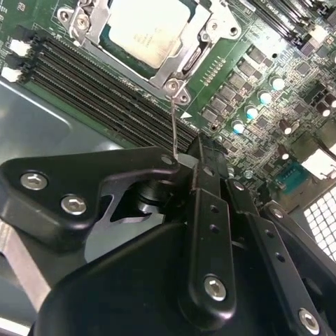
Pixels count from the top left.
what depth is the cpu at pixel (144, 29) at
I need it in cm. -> 17.3
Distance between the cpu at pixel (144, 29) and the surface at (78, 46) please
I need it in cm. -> 4.8
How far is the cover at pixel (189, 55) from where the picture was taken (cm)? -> 18.0
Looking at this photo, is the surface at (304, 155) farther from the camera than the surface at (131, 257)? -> Yes
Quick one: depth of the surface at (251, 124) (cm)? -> 20.8
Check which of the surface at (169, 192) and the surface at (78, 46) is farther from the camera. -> surface at (78, 46)
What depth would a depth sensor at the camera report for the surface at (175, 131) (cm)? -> 21.4
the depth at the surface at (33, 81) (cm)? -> 20.4
